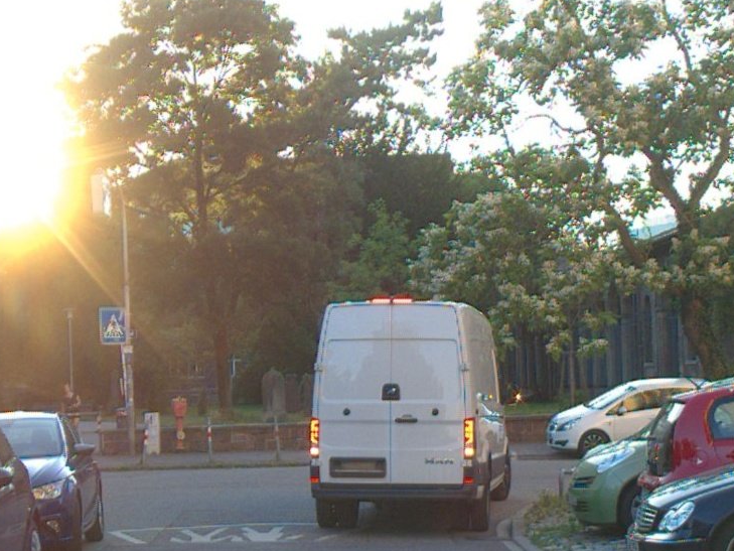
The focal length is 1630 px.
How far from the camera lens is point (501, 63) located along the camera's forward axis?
1522 inches

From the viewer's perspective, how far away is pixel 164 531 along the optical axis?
64.2 ft

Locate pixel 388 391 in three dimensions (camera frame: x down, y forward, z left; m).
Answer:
(1.24, 18.17, -0.23)

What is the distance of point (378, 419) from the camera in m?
18.1

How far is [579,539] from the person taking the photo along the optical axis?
1719 centimetres

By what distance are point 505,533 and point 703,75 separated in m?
18.9

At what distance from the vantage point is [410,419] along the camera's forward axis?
1808 cm

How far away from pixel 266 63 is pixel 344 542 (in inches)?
1564

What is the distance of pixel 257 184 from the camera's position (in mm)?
55836

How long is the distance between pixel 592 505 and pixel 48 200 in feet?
134

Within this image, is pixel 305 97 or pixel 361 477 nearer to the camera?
pixel 361 477

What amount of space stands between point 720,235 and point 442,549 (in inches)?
955

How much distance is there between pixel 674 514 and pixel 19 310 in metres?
69.3

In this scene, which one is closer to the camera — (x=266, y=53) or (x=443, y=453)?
(x=443, y=453)

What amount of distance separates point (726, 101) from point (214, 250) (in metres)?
22.6

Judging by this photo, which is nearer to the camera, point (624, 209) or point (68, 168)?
point (624, 209)

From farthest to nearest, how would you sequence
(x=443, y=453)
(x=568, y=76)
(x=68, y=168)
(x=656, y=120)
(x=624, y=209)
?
1. (x=68, y=168)
2. (x=624, y=209)
3. (x=656, y=120)
4. (x=568, y=76)
5. (x=443, y=453)

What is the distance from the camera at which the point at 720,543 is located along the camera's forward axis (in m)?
11.8

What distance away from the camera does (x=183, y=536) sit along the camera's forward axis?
61.4ft

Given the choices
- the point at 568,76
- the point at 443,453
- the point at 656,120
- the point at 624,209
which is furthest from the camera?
the point at 624,209

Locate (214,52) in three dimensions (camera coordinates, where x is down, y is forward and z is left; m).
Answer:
(-7.18, 55.91, 5.18)

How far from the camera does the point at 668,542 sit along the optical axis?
1188 centimetres

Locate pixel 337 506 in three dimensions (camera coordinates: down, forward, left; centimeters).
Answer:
(262, 1923, 34)
